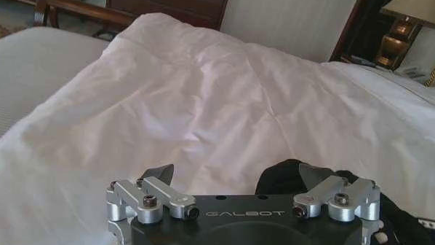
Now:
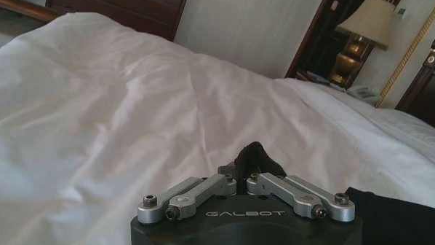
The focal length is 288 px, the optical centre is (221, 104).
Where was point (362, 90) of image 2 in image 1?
[410, 71]
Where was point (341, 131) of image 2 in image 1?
[388, 106]
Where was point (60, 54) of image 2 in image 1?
[148, 47]
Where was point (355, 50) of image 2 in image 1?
[402, 31]
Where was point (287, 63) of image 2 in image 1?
[330, 48]
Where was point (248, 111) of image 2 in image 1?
[301, 88]
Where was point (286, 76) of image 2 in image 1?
[330, 60]
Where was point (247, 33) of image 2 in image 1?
[288, 22]
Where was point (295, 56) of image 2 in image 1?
[338, 42]
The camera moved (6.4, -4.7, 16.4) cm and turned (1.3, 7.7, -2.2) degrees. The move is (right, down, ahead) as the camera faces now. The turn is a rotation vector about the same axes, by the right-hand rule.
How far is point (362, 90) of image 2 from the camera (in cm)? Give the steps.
Same point in image 1: (410, 71)
Lens distortion: small
Corrected for the turn = (410, 71) rotated by (-1.3, -7.7, 2.2) degrees = (359, 86)
Disparity in y = 86 − 90 = -4 px, too small to triangulate
Estimated depth ≈ 215.1 cm
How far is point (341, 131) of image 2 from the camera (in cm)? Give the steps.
Same point in image 1: (388, 106)
Lens distortion: small
Corrected for the turn = (388, 106) rotated by (-1.3, -7.7, 2.2) degrees = (340, 117)
Disparity in y = 117 − 131 = -14 px
Pixels from centre = 117 − 104 = 13 px
Depth = (focal length × move down − pixels from centre × move ahead) / disparity = (288 × (-4.7) − 13 × 16.4) / (-14) = (-1353.6 − 213.2) / (-14) = -1566.8 / (-14) = 111.9 cm
